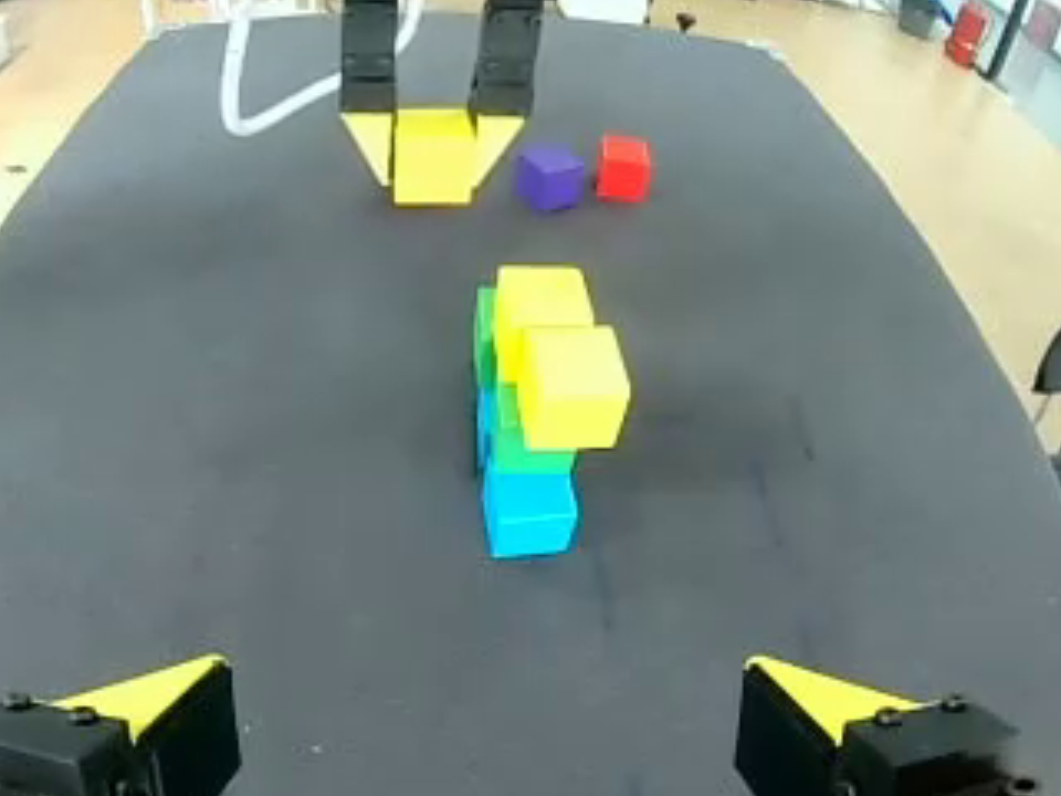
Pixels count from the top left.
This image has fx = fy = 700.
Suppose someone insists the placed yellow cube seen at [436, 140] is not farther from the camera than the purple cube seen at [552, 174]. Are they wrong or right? right
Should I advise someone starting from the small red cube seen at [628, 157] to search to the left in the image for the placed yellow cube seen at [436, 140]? yes
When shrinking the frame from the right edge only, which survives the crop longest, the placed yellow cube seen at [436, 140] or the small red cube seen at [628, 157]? the placed yellow cube
